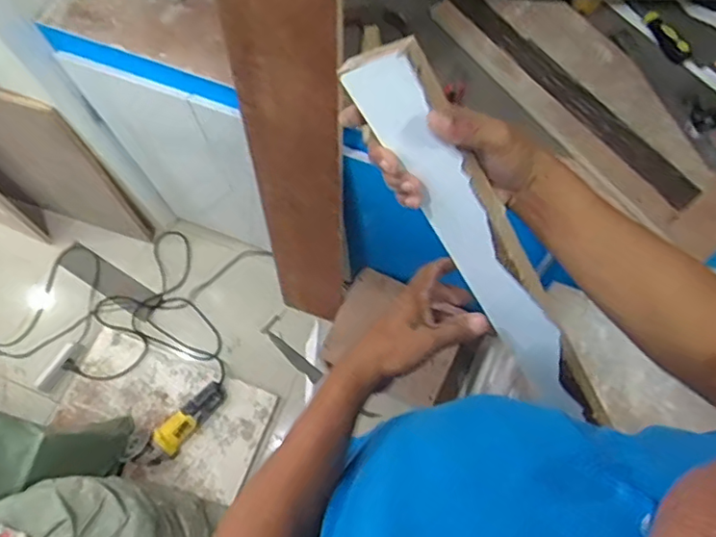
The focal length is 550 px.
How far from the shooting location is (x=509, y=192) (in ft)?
1.53

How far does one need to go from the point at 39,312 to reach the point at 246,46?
1269mm

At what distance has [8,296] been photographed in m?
1.70

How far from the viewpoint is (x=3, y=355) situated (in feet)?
5.34

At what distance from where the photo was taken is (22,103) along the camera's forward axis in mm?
1177

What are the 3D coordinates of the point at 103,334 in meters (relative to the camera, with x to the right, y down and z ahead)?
(-0.751, 0.195, 1.633)

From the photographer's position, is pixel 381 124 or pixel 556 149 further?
pixel 556 149

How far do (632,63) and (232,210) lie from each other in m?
1.05

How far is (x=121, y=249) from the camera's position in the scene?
1715mm

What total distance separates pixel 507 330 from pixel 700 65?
67.4cm

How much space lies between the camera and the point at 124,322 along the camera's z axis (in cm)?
164.0

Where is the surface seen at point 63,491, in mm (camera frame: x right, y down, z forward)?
(-585, 444, 1102)

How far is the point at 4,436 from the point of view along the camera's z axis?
1.18m

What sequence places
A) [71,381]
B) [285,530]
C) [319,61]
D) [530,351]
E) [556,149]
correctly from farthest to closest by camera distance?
[71,381] → [556,149] → [319,61] → [530,351] → [285,530]

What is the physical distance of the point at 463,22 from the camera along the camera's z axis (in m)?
0.96

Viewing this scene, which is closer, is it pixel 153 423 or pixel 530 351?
pixel 530 351

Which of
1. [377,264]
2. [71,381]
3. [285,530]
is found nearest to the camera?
[285,530]

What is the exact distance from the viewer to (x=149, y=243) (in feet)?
5.60

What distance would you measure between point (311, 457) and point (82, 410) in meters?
1.33

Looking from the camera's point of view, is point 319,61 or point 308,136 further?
point 308,136

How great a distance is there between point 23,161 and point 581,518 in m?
1.61

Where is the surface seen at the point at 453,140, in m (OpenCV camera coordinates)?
(0.069, -0.092, 0.398)

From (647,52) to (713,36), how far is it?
0.369 feet
